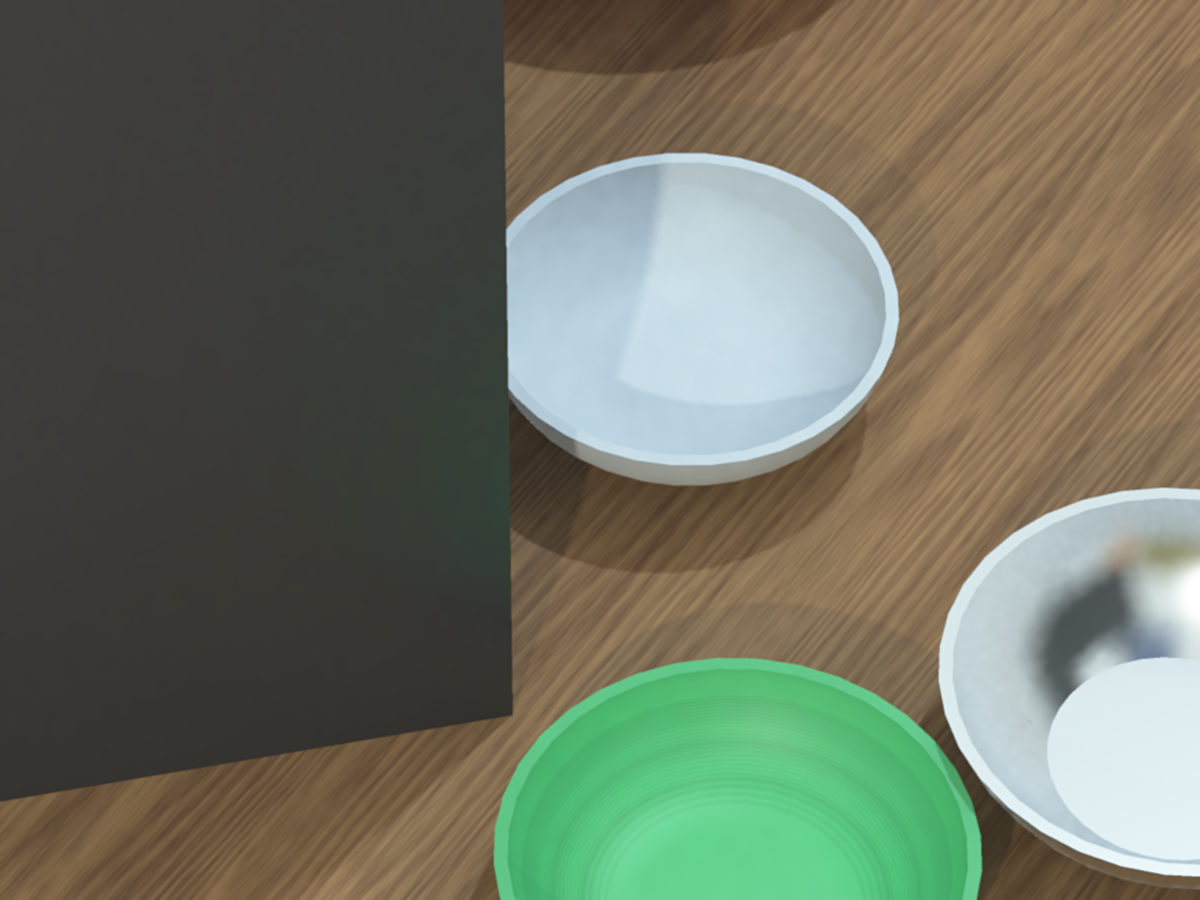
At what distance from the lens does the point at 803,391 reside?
130.4cm

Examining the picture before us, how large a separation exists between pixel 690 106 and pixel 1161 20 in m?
0.124

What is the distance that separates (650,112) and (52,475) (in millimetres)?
271

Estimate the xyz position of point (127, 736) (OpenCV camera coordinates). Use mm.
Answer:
(-106, 64, 1222)

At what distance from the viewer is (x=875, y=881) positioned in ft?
3.970

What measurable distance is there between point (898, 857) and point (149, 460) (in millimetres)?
192

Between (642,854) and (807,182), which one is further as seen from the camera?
(807,182)

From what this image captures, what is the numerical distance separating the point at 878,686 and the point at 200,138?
25.0 cm

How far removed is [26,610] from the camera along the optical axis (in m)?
1.182

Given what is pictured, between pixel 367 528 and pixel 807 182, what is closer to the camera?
pixel 367 528

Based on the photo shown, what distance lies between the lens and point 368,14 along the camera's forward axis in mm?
1068

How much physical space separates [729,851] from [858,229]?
0.171m

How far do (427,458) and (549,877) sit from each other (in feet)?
0.329

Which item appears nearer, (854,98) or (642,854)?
(642,854)

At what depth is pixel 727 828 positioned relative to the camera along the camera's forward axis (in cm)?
122.1

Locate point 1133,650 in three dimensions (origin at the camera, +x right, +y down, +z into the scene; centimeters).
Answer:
(12.2, 4.6, 125.3)

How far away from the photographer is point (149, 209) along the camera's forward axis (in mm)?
1096

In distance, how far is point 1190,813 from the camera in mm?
1224

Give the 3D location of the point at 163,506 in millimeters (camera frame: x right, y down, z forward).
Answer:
(-93, 12, 1166)

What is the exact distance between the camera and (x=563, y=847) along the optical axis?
120.9 centimetres

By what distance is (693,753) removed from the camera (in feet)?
4.027
